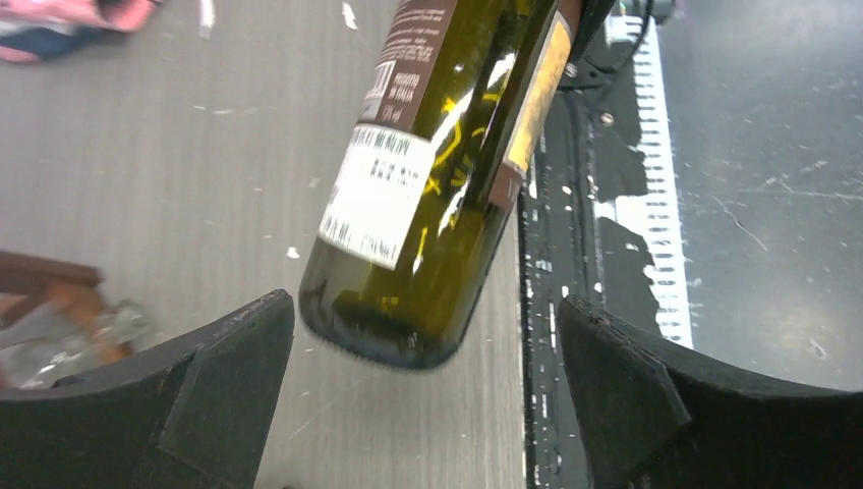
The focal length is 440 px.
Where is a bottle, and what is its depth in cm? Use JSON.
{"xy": [474, 55], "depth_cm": 15.1}
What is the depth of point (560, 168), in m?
0.380
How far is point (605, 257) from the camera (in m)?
0.361
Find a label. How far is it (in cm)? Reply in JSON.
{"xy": [388, 162], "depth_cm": 15.5}
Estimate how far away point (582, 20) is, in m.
0.178
